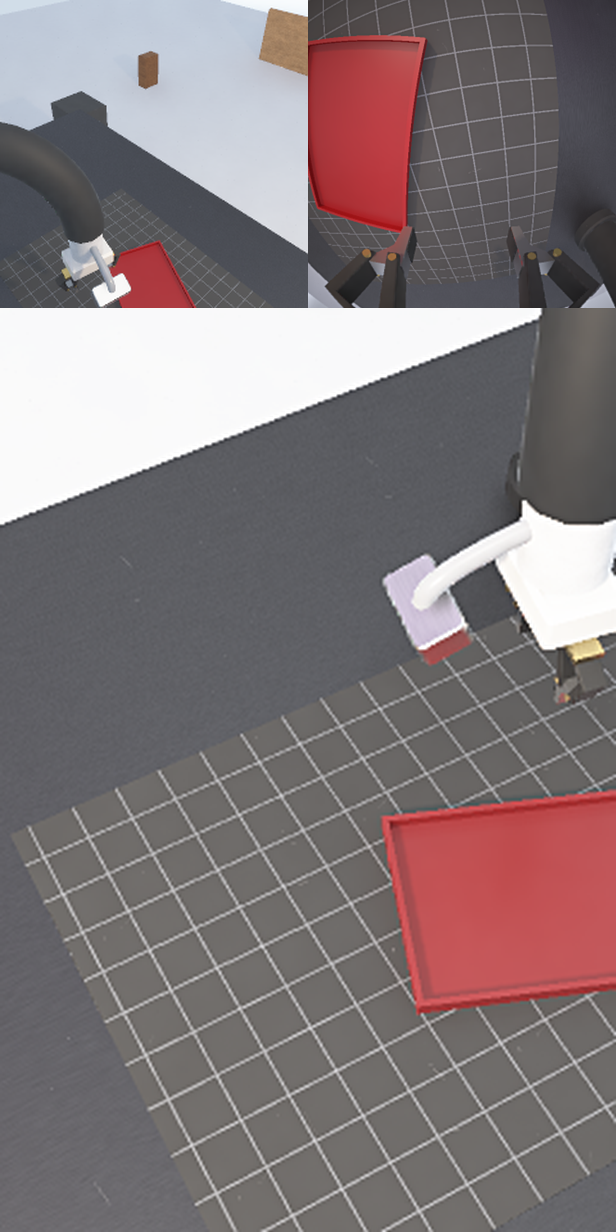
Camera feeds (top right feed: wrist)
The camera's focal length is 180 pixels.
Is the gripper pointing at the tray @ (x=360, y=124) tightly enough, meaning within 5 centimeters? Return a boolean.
False
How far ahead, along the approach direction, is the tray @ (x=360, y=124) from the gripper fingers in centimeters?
9.2 centimeters.
